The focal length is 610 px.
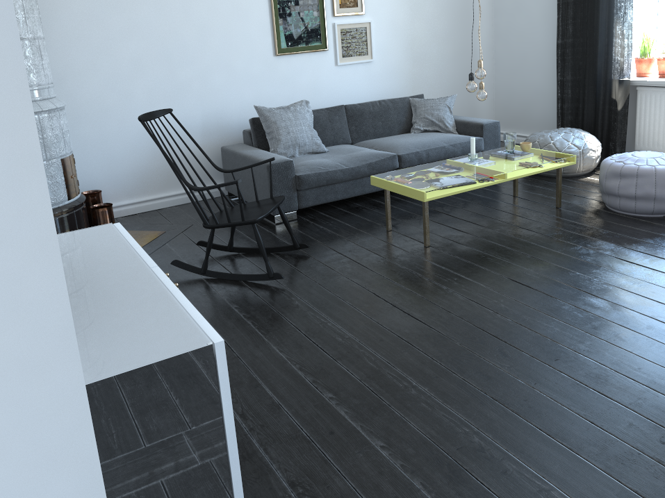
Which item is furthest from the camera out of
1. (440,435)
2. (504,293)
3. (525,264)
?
(525,264)

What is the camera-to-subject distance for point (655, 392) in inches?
94.9

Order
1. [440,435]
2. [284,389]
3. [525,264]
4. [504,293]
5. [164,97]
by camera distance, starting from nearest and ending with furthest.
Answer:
[440,435], [284,389], [504,293], [525,264], [164,97]

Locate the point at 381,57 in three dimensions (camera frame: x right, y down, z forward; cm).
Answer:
(50, -194, 607)

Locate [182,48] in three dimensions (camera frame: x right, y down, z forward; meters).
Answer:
(-1.28, -1.71, 5.06)

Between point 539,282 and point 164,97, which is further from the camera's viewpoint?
point 164,97

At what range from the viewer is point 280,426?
2.38 meters

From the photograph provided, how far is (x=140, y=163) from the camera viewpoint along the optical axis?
16.9ft

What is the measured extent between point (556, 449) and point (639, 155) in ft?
9.69

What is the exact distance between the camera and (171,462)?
1504mm

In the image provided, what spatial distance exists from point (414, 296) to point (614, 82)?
3.53 metres

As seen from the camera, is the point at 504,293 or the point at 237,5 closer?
the point at 504,293

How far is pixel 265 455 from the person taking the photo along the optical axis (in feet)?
7.35

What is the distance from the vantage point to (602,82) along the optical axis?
5.56m

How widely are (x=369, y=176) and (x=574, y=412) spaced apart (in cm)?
298

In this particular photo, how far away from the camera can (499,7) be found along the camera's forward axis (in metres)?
6.56

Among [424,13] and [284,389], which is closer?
[284,389]

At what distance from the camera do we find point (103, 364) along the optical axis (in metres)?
8.44

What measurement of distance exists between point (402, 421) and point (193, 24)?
3981mm

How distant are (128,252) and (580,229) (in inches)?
281

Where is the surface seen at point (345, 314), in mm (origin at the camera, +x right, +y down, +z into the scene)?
(67, 333, 3193)

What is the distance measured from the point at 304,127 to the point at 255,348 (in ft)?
8.63

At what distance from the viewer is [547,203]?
4.69 metres
